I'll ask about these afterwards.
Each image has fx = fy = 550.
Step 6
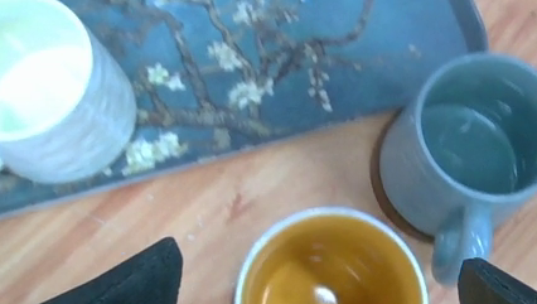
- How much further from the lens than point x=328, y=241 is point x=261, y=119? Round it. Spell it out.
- Ten centimetres
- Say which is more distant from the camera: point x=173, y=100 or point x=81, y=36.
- Point x=173, y=100
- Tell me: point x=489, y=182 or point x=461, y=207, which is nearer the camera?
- Point x=461, y=207
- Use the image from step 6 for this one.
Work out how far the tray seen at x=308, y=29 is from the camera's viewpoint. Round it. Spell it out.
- Forty-two centimetres
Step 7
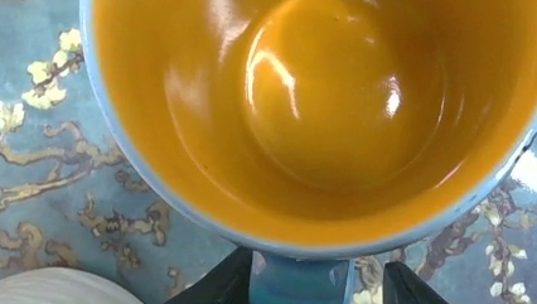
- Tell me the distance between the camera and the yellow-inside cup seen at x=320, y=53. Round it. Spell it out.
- Thirteen centimetres
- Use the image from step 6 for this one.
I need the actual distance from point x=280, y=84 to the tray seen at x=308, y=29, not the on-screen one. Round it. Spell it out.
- Five centimetres
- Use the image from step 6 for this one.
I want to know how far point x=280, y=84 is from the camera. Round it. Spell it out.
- Forty-one centimetres
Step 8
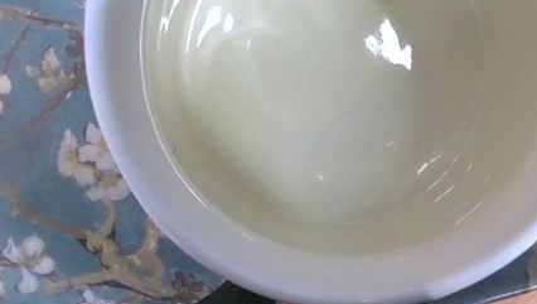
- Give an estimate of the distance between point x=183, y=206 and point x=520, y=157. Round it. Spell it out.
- Six centimetres
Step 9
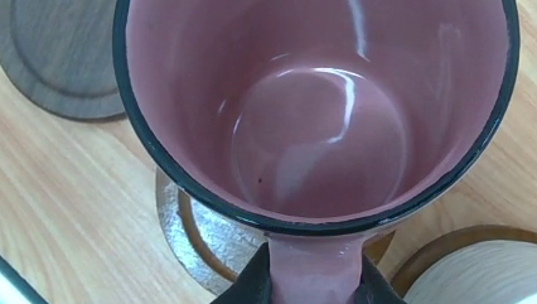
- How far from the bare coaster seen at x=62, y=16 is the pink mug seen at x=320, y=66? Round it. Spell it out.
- Fifteen centimetres
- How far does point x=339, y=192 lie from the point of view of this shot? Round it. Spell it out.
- Fifteen centimetres
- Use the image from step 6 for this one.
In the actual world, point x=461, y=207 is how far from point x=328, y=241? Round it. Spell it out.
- Eight centimetres
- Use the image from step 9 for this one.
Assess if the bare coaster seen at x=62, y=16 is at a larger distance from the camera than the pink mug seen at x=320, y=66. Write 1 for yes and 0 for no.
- 1
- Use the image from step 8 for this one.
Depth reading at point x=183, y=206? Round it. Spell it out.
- Ten centimetres
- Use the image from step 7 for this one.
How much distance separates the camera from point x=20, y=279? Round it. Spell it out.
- Twenty-one centimetres
